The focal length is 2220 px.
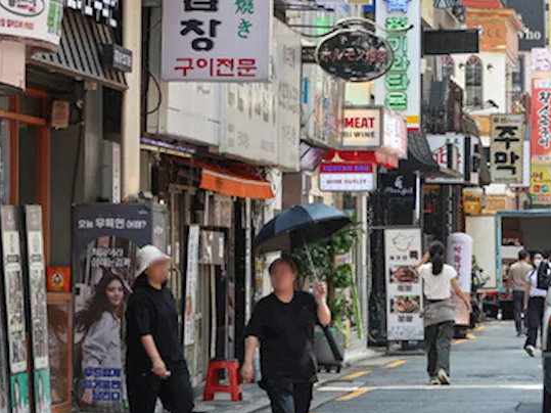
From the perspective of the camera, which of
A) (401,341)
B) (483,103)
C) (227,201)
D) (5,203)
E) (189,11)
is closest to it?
(5,203)

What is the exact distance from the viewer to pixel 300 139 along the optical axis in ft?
115

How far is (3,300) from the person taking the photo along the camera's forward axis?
1651cm

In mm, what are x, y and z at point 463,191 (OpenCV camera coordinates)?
(5855, -461, 69099)

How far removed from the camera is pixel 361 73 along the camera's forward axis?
3370 centimetres

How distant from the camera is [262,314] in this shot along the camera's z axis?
17315 mm

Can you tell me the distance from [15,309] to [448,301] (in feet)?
39.9

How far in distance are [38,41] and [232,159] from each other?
14.6 metres

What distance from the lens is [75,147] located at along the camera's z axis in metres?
22.3

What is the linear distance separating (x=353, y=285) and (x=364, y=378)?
15.9 feet

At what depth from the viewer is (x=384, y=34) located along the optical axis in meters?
38.3

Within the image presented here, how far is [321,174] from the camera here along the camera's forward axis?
3900 cm

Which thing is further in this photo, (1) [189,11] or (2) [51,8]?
(1) [189,11]

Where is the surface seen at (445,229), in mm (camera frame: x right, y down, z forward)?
(4655, 630, 60918)

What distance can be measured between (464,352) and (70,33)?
20796mm

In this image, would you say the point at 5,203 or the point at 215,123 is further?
the point at 215,123

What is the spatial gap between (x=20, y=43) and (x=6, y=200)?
433cm

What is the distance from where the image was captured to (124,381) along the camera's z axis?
68.8 ft

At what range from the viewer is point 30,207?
1743cm

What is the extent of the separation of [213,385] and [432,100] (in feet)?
110

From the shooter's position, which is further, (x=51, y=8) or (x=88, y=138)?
(x=88, y=138)

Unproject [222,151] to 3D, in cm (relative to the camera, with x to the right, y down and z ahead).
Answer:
(-67, -68, 2779)

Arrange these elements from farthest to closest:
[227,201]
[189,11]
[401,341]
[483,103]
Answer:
[483,103]
[401,341]
[227,201]
[189,11]
